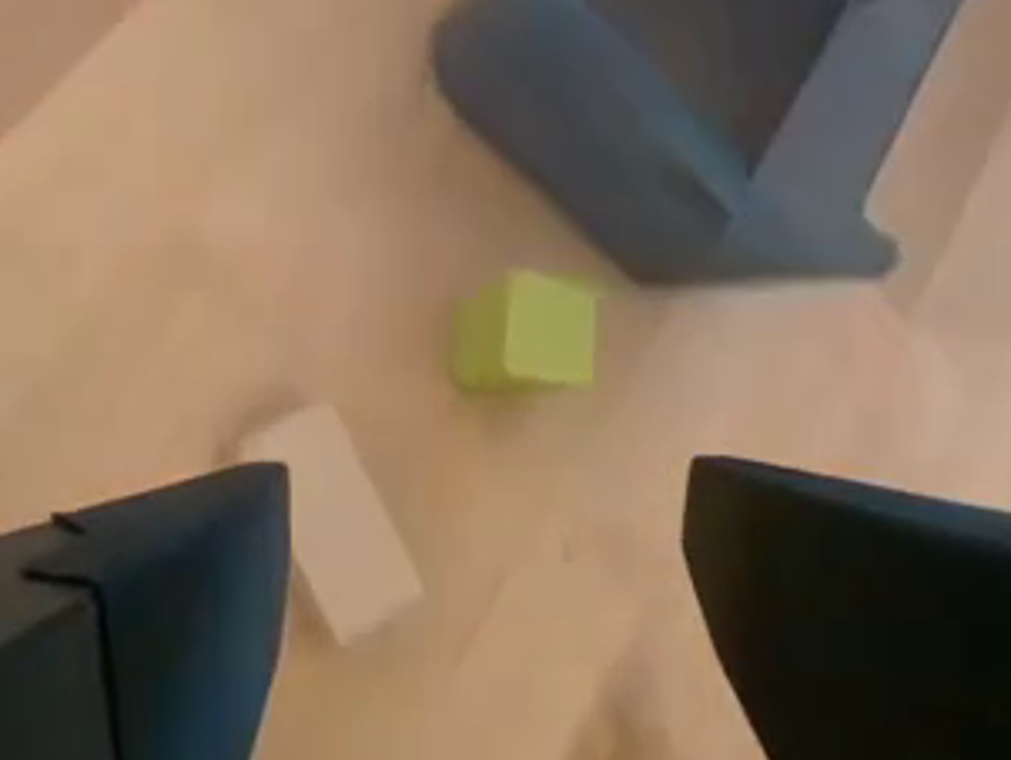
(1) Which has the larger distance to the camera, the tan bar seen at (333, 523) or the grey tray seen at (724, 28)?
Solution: The grey tray.
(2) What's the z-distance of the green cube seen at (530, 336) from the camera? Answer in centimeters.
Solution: About 30.8cm.
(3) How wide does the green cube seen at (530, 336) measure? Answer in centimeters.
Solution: About 4.2cm.
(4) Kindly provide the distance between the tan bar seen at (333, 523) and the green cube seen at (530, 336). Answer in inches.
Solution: About 3.0in.
